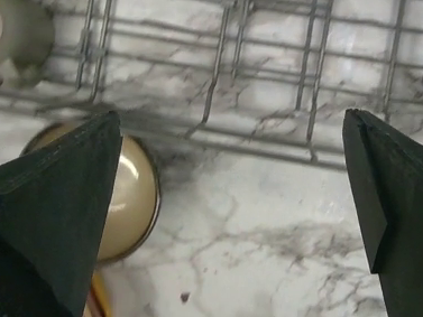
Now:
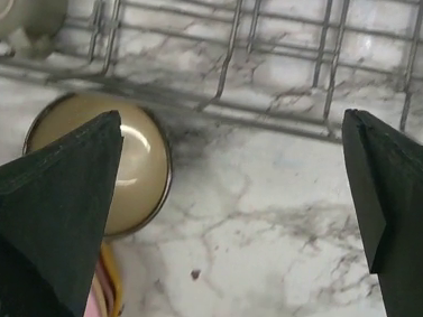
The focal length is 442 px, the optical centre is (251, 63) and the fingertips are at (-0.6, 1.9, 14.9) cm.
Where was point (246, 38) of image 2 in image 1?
[230, 63]
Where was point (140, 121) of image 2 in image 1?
[129, 148]
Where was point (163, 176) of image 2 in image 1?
[151, 200]
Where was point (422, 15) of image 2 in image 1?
[398, 38]
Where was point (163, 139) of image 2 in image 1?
[151, 165]
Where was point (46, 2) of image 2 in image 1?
[33, 32]
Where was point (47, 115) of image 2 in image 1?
[36, 144]
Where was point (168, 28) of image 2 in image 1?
[154, 55]
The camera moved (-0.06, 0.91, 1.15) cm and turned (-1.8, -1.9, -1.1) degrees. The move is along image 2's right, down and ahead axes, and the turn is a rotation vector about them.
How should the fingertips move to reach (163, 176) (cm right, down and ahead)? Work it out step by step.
Same point in image 1: (151, 200)
Lens distortion: small
Without the rotation = (151, 200) rotated by (1.8, 1.9, 1.1) degrees = (165, 182)
Shift in y = 182 - 176 = 6 px, too small to triangulate
Depth: about 32.4 cm
Right of the camera = (x - centre x) * depth / focal length = (163 - 251) * 32.4 / 442 = -6.5 cm
Down from the camera = (y - centre y) * depth / focal length = (176 - 63) * 32.4 / 442 = 8.3 cm
Offset = (right, down, depth) - fingertips = (-6.5, 8.3, 32.4) - (-0.6, 1.9, 14.9) = (-5.9, 6.4, 17.5) cm
Would the fingertips close on that exact spot? no
